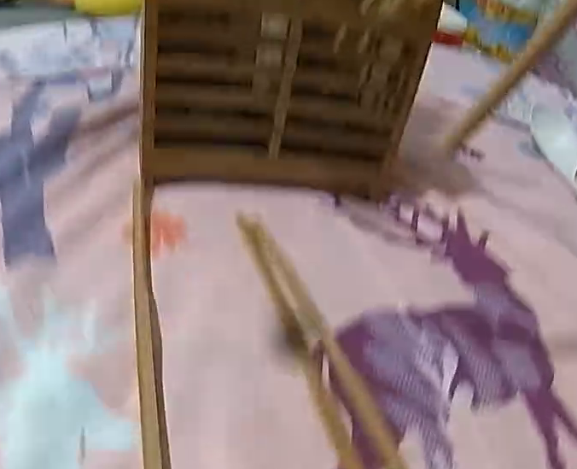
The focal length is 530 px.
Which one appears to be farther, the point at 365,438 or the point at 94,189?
the point at 94,189

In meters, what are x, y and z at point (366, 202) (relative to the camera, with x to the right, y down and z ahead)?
(0.046, -0.020, 0.312)

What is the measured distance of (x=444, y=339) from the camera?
234mm

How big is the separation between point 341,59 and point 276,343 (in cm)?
14.9

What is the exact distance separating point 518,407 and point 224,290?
142 millimetres

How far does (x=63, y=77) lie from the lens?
0.37 m

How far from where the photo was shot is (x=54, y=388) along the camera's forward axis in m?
0.16

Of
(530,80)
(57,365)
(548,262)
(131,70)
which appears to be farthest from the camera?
(530,80)

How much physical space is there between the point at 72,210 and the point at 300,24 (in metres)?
0.14

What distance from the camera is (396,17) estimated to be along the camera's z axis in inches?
9.90

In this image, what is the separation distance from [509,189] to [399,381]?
9.40 inches

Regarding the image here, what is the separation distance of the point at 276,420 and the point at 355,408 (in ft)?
0.11

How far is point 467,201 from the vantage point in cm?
34.0

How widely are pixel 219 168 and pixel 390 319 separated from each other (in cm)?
11.9

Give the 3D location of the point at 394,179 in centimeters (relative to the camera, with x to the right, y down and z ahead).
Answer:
(6.9, -3.8, 33.9)

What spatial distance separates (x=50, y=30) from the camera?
1.475ft

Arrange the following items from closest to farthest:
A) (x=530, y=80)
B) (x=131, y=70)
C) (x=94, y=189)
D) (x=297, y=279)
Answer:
(x=297, y=279)
(x=94, y=189)
(x=131, y=70)
(x=530, y=80)

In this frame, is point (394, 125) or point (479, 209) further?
point (479, 209)

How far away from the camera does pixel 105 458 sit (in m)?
0.15

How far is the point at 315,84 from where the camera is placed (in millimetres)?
266

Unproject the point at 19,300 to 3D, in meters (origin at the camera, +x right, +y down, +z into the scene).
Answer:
(-0.106, 0.023, 0.188)

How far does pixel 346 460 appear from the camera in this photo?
0.560ft
